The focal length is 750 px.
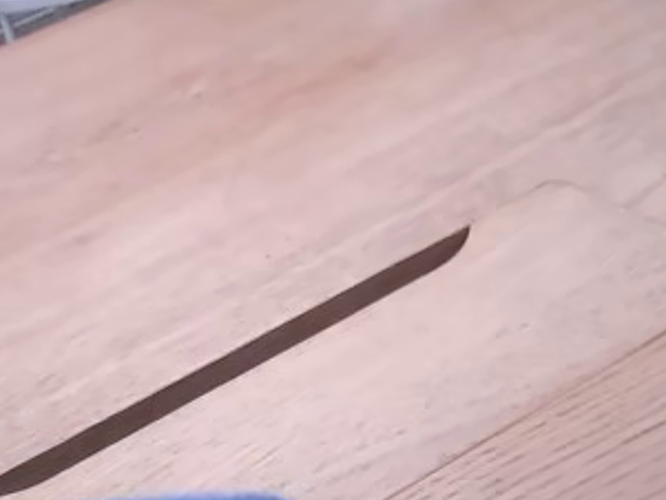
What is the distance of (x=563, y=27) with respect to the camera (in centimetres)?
48.6

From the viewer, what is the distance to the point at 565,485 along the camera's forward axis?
0.232 meters

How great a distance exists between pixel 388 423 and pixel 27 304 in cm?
17.9

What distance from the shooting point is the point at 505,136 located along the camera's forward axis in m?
0.393

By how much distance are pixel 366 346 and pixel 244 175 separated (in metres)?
0.149

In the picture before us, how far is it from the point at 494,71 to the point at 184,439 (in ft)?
0.952

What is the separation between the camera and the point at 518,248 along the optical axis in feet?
1.054

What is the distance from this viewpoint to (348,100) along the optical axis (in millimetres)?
455

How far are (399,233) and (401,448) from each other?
0.117m

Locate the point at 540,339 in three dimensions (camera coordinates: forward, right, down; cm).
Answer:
(27.9, 6.8, 3.1)

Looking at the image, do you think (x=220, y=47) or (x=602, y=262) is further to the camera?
(x=220, y=47)

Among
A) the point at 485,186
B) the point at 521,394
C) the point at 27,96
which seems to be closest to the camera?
the point at 521,394

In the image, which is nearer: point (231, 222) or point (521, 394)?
point (521, 394)

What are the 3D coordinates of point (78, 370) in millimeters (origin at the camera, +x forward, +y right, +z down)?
(289, -101, 49)

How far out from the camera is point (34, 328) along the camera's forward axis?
315 mm

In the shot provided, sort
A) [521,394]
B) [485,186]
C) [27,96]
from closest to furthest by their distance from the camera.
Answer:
[521,394], [485,186], [27,96]

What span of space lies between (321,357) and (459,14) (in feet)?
1.065

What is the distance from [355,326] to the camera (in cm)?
29.4

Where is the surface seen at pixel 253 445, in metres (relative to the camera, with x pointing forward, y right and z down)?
(0.251, -0.026, 0.065)

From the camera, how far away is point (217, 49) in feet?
1.852

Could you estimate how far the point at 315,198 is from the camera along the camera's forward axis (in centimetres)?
37.4

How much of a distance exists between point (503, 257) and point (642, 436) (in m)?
0.093
